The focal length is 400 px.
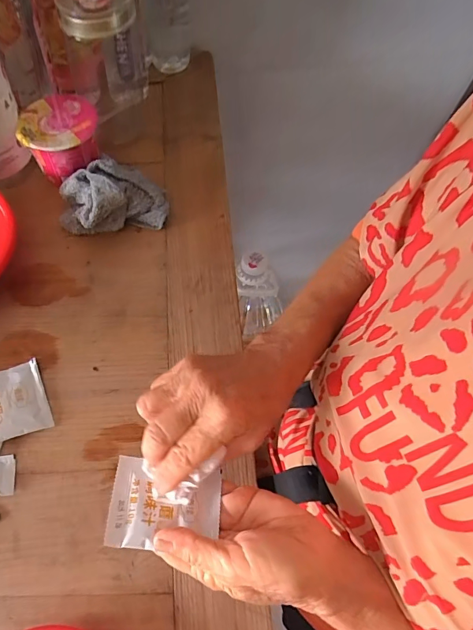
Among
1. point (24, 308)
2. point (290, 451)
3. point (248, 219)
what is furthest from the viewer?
point (248, 219)

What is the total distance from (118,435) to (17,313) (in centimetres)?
18.6

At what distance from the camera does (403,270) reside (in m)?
0.300

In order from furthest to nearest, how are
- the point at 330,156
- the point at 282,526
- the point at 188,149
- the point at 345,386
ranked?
the point at 330,156
the point at 188,149
the point at 345,386
the point at 282,526

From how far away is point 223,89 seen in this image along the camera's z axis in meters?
0.781

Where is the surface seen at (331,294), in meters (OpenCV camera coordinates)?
(0.074, -0.013, 0.355)

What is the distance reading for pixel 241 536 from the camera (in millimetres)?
241

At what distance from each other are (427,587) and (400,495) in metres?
0.050

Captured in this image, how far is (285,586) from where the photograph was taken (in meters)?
0.220

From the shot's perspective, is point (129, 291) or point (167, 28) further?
point (167, 28)

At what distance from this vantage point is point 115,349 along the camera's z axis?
418 mm

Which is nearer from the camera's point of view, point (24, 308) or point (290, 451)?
point (290, 451)

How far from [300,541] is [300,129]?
815 millimetres

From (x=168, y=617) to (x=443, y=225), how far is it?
1.168ft

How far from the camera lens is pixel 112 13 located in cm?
45.8

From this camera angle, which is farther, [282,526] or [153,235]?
[153,235]

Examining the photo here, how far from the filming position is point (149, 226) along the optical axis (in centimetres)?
50.4

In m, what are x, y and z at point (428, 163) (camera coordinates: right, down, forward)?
(0.121, -0.095, 0.307)

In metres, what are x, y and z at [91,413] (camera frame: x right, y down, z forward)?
(-0.150, 0.101, 0.379)

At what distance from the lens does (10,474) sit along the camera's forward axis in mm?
335

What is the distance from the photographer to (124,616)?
297mm

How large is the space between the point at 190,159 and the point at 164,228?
12.0 cm

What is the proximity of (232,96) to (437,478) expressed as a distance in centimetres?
76.5
